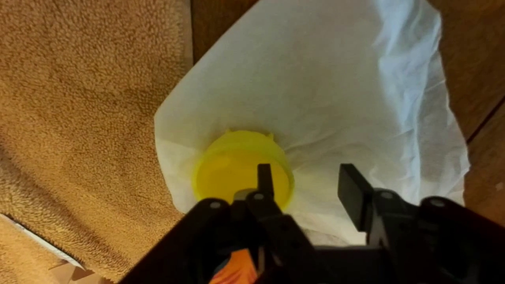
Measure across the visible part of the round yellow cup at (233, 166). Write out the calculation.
Actual span ≈ 5.5 cm
Opposite edges: (196, 163), (291, 172)
Span in the image = √((291 - 196)² + (172 - 163)²) = 95 px
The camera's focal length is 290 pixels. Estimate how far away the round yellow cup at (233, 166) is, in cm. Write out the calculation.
Distance = focal length × actual span / span in the image = 290 × 5.5 / 95 = 16.8 cm
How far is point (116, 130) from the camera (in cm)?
18.9
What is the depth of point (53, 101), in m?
0.180
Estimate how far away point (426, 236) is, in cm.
11.5
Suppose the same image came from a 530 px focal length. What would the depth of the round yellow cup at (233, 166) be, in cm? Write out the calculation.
Distance = focal length × actual span / span in the image = 530 × 5.5 / 95 = 30.7 cm
